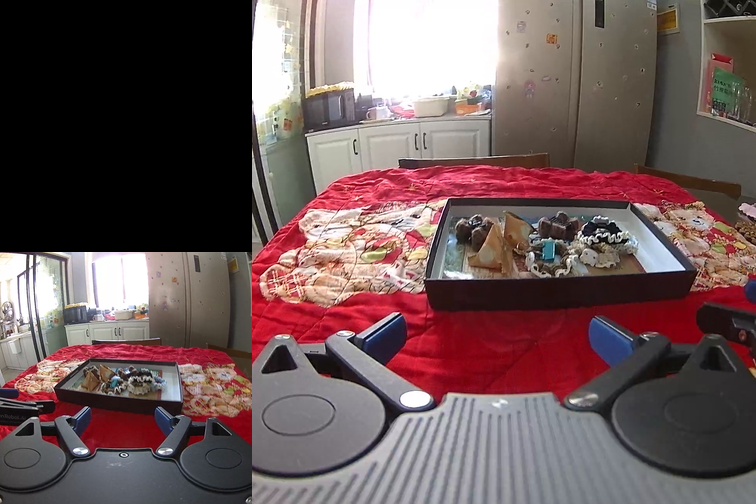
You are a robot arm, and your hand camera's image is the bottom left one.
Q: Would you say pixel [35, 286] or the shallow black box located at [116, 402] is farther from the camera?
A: pixel [35, 286]
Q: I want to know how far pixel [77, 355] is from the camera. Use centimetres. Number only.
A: 68.2
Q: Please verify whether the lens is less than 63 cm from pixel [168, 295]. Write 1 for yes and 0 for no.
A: 0
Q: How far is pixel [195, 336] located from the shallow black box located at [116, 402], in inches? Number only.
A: 53.5
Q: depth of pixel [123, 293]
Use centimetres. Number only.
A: 204.9
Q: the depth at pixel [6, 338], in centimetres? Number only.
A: 237.9
